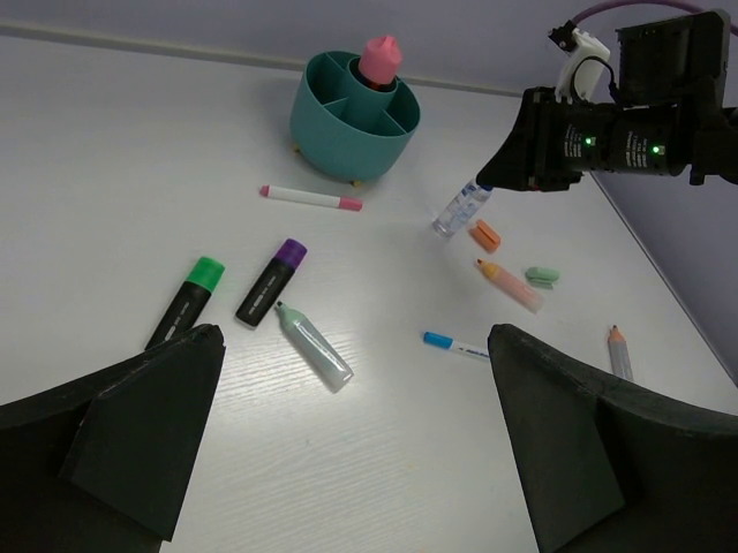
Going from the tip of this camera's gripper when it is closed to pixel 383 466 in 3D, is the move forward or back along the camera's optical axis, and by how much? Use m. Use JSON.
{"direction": "forward", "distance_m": 0.254}

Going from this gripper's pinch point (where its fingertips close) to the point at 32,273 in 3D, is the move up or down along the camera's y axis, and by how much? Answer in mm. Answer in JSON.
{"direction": "up", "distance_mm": 24}

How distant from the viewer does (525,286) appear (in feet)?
1.920

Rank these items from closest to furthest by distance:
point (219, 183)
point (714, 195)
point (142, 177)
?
point (142, 177) → point (219, 183) → point (714, 195)

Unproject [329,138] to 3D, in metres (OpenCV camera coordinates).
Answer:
(-0.048, -0.162, 0.505)

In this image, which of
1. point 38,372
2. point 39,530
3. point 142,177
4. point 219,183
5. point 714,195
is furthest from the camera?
point 714,195

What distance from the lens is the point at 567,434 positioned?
0.092 m

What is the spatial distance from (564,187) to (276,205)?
0.310 metres

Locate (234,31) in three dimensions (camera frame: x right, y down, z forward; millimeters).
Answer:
(-187, -343, 608)

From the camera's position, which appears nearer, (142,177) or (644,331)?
(142,177)

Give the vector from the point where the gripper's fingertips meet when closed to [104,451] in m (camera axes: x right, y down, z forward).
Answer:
(-0.046, 0.016, -0.063)

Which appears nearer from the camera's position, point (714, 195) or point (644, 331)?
point (644, 331)

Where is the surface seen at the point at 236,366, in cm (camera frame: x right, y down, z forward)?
(-12.0, 7.4, 39.8)

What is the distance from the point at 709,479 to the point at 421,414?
40.5 centimetres

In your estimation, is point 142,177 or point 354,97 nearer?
point 142,177

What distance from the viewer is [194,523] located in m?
0.327

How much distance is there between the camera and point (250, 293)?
428 millimetres

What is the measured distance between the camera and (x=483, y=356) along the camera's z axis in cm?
51.2

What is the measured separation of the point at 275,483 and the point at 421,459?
0.138 meters

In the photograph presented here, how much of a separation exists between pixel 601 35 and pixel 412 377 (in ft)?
2.584

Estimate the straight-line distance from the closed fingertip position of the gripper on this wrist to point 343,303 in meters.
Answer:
0.327

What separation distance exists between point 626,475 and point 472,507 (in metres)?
0.391

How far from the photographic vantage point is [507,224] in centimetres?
65.9

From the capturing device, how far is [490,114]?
0.804 m

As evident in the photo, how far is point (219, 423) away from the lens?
14.50 inches

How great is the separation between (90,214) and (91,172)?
2.05 inches

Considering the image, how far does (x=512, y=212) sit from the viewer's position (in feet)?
2.220
